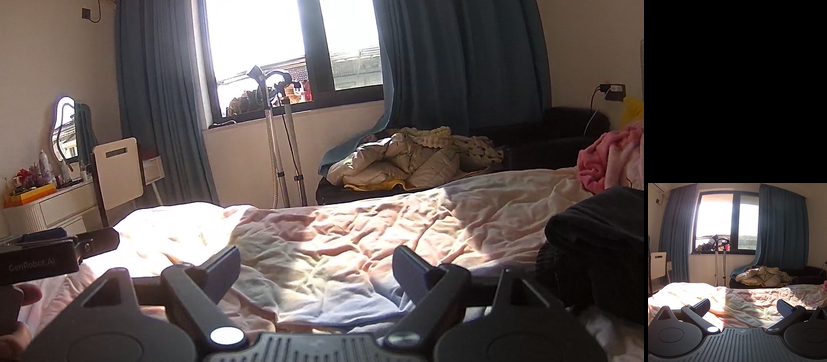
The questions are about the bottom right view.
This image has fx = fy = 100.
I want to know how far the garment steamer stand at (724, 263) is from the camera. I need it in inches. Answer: 56.7
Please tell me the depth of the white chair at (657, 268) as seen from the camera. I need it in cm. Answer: 107.0
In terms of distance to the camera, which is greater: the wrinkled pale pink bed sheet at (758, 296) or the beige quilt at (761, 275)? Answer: beige quilt
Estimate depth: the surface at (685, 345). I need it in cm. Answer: 4.1
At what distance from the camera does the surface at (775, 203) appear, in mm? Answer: 1559
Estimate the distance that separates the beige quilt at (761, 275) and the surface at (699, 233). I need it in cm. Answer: 145.5
